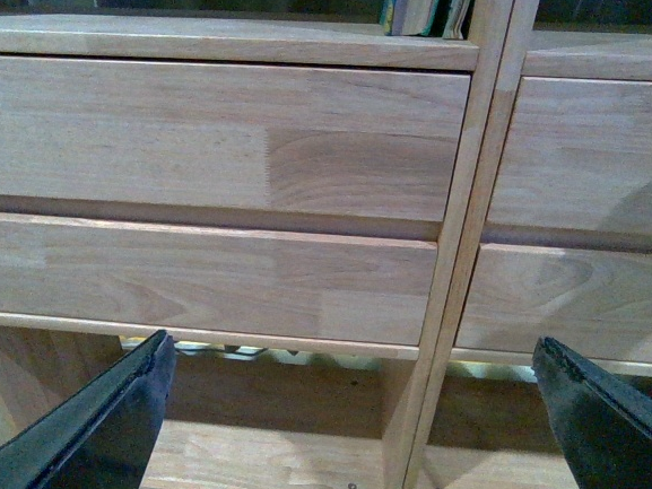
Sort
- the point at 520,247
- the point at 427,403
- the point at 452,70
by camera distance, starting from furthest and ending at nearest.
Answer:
the point at 427,403 > the point at 520,247 > the point at 452,70

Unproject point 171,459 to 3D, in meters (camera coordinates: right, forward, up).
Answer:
(-0.261, 0.738, -0.361)

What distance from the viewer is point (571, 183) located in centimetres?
39.4

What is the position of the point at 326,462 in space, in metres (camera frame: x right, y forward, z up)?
(0.000, 0.745, -0.366)

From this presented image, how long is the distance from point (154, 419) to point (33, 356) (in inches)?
28.13

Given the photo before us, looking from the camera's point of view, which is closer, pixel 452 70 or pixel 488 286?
pixel 452 70

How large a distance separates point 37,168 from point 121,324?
0.633 feet

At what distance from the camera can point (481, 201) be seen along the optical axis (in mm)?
405

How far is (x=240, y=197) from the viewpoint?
1.369ft

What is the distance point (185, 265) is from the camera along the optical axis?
1.519ft

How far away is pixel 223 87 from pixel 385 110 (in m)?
0.133

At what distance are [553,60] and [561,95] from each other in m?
0.027

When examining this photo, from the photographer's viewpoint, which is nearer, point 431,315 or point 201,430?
point 431,315

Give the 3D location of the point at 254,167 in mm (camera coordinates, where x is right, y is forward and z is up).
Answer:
(-63, 401, 68)

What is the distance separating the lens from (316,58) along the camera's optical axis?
0.353 m

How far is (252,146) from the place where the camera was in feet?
1.279

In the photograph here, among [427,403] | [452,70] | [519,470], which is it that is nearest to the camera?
[452,70]

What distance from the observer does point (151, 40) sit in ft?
1.164

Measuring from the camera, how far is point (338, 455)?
2.484 feet

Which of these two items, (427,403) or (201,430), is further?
(201,430)

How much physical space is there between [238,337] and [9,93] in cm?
31.9

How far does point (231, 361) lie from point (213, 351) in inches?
2.07

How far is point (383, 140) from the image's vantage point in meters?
0.382
